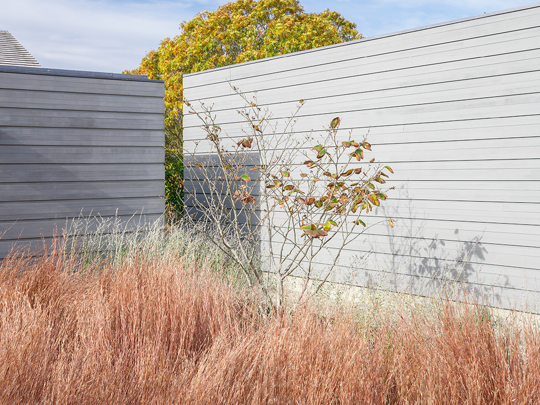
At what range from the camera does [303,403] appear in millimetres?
2286

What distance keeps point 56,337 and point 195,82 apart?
496 centimetres

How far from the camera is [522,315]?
9.66ft

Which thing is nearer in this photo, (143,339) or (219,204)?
(143,339)

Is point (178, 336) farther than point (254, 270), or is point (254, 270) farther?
point (254, 270)

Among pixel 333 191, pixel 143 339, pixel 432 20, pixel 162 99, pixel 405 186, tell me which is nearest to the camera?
pixel 143 339

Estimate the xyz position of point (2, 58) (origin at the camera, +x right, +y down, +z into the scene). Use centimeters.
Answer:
(-625, -337, 1292)

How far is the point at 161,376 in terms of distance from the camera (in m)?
2.40

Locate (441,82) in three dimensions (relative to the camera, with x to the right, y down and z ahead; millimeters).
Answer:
(1502, -1061, 5139)

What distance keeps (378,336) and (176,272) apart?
1.45m

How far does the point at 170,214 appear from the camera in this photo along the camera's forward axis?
735 cm

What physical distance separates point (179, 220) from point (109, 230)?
146 cm

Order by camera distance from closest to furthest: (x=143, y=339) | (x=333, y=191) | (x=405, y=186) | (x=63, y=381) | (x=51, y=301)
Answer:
(x=63, y=381) < (x=143, y=339) < (x=51, y=301) < (x=333, y=191) < (x=405, y=186)

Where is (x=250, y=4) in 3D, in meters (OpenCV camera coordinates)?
(-0.46, -4.64, 13.30)

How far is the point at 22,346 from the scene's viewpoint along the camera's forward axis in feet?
8.40

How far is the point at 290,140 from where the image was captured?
6.27 meters

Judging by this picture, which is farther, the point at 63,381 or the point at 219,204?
the point at 219,204

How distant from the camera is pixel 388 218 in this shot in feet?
17.8

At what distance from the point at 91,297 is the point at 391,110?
333cm

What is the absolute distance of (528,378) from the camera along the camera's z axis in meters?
2.46

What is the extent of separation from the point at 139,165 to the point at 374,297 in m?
2.98

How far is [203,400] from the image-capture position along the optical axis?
216cm

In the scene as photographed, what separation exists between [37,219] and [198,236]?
5.94 ft
